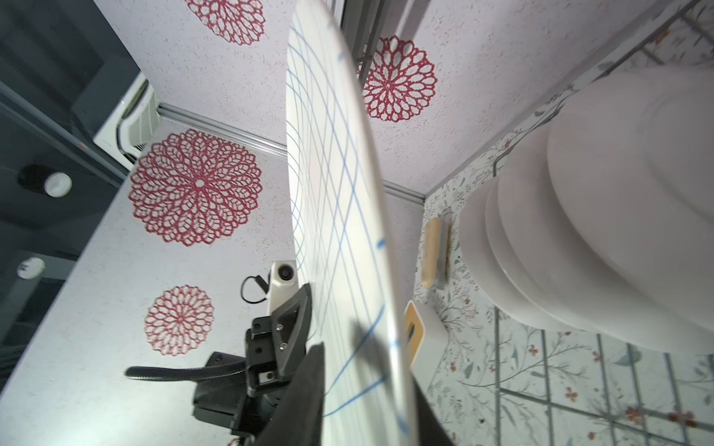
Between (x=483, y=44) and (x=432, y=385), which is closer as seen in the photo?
(x=483, y=44)

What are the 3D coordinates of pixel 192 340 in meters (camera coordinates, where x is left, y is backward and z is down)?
(0.438, -0.674, 0.313)

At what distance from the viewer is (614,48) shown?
359mm

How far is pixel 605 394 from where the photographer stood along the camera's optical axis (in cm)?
26.3

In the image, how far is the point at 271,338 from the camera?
0.27 m

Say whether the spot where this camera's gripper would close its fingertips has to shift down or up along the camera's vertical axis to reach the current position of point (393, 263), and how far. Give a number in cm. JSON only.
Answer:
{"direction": "up", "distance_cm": 4.0}

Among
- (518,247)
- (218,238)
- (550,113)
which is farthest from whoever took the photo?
(218,238)

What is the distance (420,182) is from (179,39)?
0.75 meters

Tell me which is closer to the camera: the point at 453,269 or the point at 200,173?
the point at 453,269

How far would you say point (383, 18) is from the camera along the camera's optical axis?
1.136 ft

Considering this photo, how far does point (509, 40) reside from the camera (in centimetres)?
43.2

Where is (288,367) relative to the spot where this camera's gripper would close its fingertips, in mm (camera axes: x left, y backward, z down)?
(61, -140, 82)

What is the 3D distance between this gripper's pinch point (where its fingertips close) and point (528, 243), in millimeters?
181

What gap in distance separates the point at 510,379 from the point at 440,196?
1.600 feet

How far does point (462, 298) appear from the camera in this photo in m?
0.54

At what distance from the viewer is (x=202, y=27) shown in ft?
1.76

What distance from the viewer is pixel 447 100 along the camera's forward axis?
56.4cm

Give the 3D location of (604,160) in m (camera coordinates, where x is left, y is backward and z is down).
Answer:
(-0.166, -0.166, -0.036)

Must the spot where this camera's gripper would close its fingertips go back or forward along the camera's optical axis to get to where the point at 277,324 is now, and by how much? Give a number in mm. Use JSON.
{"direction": "forward", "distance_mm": 166}

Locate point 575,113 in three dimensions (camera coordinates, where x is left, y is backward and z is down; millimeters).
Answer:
(-169, -191, -75)

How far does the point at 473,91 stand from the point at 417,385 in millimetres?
595

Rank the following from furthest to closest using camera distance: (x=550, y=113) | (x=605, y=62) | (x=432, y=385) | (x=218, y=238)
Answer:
(x=218, y=238), (x=432, y=385), (x=550, y=113), (x=605, y=62)

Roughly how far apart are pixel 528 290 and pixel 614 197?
0.342ft

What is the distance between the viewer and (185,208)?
2.504ft

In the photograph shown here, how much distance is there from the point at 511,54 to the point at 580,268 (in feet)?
1.40

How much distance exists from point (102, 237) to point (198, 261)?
25.7 centimetres

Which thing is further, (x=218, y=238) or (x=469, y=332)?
(x=218, y=238)
